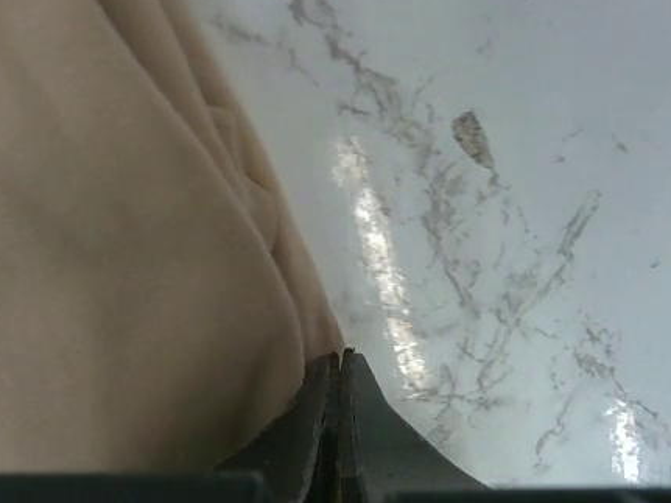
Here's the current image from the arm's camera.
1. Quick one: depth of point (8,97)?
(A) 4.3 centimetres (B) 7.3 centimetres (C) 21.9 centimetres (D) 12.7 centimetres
(D) 12.7 centimetres
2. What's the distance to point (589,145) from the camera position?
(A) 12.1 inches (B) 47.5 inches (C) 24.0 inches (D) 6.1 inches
(D) 6.1 inches
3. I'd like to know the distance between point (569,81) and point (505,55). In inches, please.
0.7 inches.
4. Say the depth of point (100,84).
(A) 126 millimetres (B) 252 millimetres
(A) 126 millimetres
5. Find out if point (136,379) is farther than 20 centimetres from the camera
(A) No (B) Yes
(A) No
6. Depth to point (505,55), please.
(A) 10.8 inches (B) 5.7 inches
(B) 5.7 inches
